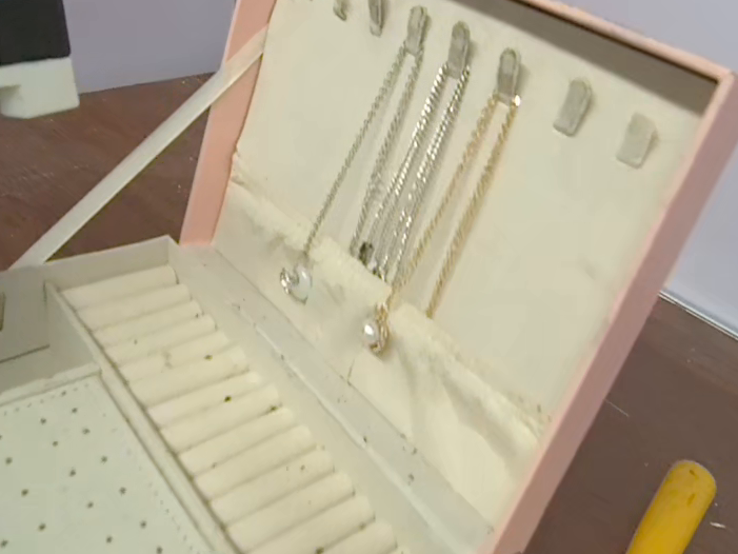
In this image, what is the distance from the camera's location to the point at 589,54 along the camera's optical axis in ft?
0.80

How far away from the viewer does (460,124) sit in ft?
0.93

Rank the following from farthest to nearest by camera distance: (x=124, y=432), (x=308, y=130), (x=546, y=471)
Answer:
(x=308, y=130)
(x=124, y=432)
(x=546, y=471)

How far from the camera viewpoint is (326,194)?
341 mm

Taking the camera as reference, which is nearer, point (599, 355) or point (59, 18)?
point (599, 355)

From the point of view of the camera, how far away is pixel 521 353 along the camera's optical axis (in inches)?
10.52

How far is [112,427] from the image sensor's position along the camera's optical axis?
304 mm

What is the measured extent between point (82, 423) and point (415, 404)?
0.14 metres

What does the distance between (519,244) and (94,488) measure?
18.9cm

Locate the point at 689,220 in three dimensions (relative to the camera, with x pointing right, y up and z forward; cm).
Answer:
(9.9, 1.6, 22.3)

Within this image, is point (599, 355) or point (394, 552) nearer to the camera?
point (599, 355)

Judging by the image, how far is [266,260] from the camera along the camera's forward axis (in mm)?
375

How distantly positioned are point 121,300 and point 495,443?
0.21m

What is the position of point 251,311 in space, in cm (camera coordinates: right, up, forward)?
(-6.1, -1.7, 36.7)

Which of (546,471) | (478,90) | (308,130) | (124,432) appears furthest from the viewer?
(308,130)

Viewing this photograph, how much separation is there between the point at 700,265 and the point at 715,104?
0.42m

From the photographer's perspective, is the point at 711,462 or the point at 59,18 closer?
the point at 59,18

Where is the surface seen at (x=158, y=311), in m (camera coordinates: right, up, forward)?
(-0.112, -0.017, 0.375)

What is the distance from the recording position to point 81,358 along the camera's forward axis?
34.2cm

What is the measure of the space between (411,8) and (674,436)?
32.4 centimetres

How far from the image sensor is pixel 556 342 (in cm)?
25.5

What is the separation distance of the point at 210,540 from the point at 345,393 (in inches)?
3.49

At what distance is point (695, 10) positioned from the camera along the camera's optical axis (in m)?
0.55
